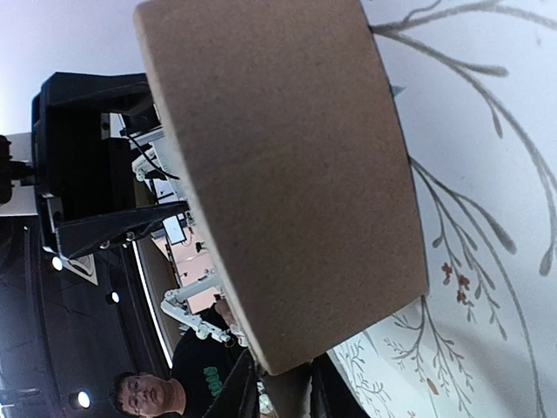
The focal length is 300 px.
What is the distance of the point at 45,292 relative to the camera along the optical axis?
2433mm

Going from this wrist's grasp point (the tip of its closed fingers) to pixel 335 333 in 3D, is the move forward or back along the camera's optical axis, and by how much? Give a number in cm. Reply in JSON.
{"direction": "back", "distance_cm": 2.2}

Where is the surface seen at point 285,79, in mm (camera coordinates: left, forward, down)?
(-1, 57, -26)

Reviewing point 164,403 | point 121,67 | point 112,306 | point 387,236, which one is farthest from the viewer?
point 112,306

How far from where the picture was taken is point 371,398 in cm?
17.1

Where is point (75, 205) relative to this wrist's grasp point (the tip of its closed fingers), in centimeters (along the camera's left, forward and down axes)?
(12.2, 5.4, -5.4)

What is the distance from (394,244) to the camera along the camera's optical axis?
0.071 meters

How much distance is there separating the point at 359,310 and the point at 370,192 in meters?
0.030

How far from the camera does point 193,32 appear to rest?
0.051 m

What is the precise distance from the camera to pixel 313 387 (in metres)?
0.079

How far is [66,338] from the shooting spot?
7.957 ft

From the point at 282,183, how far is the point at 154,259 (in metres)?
4.289

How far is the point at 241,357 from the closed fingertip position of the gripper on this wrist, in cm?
1.7

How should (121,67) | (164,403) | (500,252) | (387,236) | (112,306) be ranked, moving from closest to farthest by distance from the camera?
1. (500,252)
2. (387,236)
3. (121,67)
4. (164,403)
5. (112,306)

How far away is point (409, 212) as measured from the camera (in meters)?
0.071

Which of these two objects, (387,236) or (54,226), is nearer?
(387,236)

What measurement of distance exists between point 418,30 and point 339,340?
0.251 ft

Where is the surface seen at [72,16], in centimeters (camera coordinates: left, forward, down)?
(42.4, 41.6, -39.2)

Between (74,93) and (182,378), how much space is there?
119.2 cm

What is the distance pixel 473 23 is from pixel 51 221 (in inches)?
7.94

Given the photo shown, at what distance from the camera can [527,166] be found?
0.038 m

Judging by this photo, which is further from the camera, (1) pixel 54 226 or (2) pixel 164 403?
(2) pixel 164 403

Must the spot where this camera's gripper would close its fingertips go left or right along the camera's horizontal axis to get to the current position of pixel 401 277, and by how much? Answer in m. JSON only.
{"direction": "right", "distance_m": 0.031}

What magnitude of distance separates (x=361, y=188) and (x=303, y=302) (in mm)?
29

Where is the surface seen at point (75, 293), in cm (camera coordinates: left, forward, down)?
(243.8, 286.1, 102.8)

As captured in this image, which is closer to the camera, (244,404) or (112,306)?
(244,404)

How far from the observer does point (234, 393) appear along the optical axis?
0.215ft
